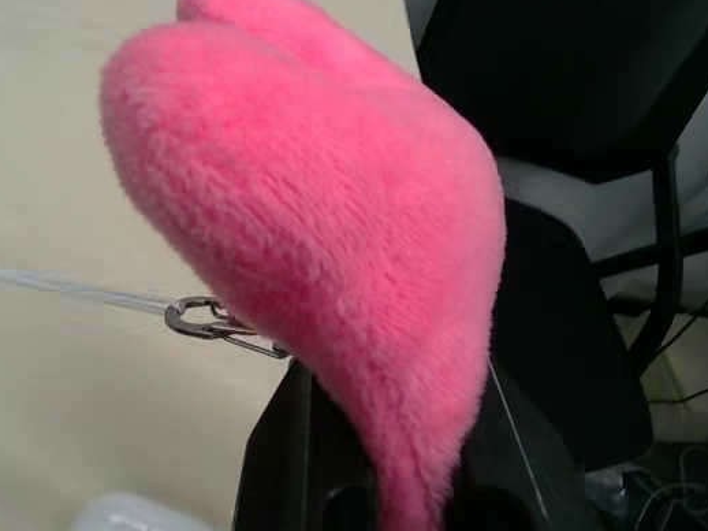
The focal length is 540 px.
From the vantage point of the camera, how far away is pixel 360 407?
5.9 cm

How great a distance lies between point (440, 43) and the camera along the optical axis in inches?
31.85

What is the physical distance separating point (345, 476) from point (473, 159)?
0.04 m

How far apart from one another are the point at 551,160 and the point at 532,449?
2.976 feet

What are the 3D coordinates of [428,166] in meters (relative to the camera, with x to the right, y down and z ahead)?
(0.008, -0.011, 0.062)

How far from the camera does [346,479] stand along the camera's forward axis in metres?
0.06

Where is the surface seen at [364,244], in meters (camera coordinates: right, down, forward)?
(0.001, -0.002, 0.056)

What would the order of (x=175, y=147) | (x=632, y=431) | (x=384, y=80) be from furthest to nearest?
(x=632, y=431) → (x=384, y=80) → (x=175, y=147)

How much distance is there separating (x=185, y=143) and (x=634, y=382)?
90.4 centimetres

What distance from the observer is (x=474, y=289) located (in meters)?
0.06

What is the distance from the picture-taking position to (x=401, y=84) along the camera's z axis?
0.271ft

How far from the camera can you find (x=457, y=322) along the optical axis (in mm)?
62

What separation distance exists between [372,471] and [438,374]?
1.3 centimetres

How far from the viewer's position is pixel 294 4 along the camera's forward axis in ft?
0.27

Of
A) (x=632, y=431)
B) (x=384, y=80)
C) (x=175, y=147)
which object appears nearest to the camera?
(x=175, y=147)

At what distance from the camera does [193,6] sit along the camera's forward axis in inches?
3.06

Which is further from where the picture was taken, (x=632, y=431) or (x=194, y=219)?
(x=632, y=431)

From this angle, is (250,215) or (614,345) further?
(614,345)

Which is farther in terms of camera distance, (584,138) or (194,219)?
(584,138)

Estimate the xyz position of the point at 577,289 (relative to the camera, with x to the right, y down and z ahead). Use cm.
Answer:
(35.2, 3.8, 88.0)

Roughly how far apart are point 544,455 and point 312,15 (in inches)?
2.73

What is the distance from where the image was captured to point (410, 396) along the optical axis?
0.06 meters
